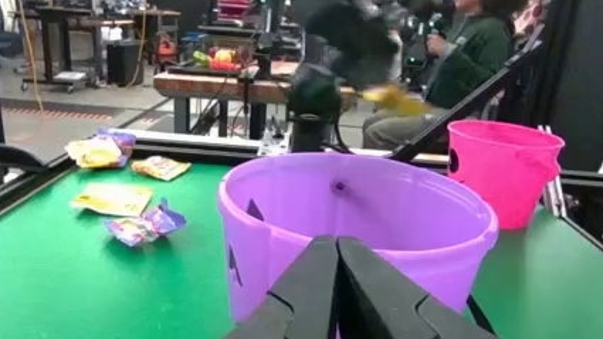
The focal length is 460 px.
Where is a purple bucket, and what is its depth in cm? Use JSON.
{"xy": [297, 197], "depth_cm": 37.7}
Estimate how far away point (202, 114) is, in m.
2.032
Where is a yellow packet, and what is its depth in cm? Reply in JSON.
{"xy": [111, 199], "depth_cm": 60.1}
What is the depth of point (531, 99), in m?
0.761
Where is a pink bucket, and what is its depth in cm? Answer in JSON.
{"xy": [504, 153], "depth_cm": 55.0}
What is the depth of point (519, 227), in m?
0.605
